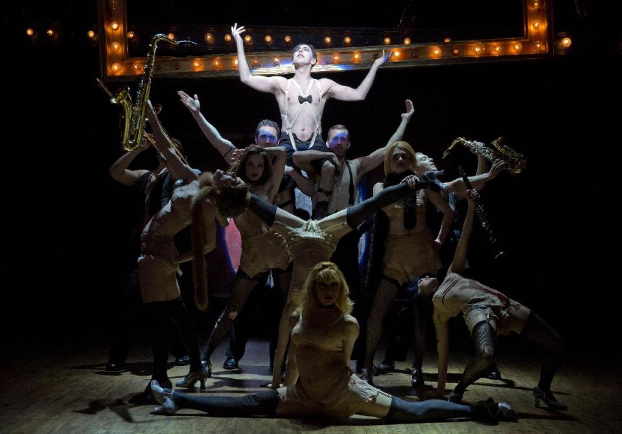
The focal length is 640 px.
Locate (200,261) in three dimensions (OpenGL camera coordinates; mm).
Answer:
(-659, -267, -3816)

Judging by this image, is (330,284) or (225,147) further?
(225,147)

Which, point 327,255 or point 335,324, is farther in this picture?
point 327,255

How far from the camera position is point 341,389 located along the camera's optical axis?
330 cm

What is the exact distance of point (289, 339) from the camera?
170 inches

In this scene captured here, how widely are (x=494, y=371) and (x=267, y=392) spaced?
2.06m

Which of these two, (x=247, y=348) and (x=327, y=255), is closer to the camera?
(x=327, y=255)

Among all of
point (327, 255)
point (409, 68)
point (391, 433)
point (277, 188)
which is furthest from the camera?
point (409, 68)

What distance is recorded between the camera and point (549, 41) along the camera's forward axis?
557 cm

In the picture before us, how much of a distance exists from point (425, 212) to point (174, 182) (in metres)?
1.85

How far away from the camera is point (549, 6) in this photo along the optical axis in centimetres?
556

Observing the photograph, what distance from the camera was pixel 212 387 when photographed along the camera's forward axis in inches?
173

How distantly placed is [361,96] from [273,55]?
88 centimetres

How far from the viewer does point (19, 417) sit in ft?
11.4

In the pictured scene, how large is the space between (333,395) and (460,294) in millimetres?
1172

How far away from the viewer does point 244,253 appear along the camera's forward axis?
4746 millimetres

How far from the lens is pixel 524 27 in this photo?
5.63 metres

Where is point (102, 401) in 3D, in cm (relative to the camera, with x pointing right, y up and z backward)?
(-126, -112, -387)

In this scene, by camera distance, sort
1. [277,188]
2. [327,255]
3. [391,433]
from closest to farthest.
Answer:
[391,433] → [327,255] → [277,188]

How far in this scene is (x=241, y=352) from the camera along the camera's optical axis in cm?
526

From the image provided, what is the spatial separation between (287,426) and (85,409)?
4.02 ft

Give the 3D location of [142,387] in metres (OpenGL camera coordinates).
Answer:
(-1.12, -1.14, -4.25)

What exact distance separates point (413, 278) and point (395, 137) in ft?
4.27
